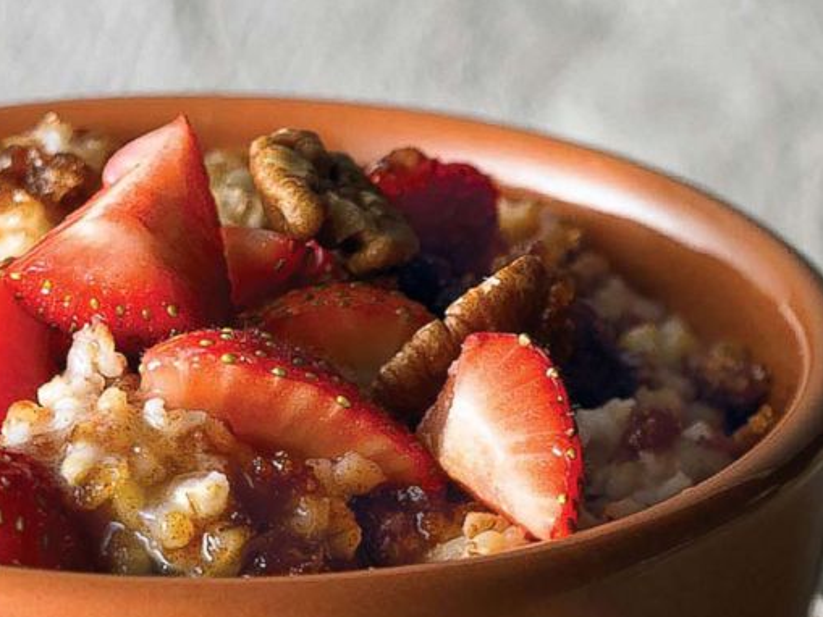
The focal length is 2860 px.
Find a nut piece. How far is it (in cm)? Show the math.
Pixel: (450, 331)
Edge pixels: (379, 401), (544, 265)
Size in pixels = sqrt((544 - 379)^2 + (401 - 265)^2) = 214 px
Physical size: about 2.2 cm
Depth = focal length * physical size / size in pixels = 2860 * 2.2 / 214 = 29.4 cm
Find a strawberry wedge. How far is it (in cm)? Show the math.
Pixel: (282, 401)
Edge pixels: (149, 349), (443, 478)
Size in pixels = sqrt((443 - 149)^2 + (478 - 349)^2) = 321 px
Physical size: about 3.1 cm
Depth = focal length * physical size / size in pixels = 2860 * 3.1 / 321 = 27.6 cm
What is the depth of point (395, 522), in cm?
27.5
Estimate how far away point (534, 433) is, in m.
0.277
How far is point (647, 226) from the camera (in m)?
0.336
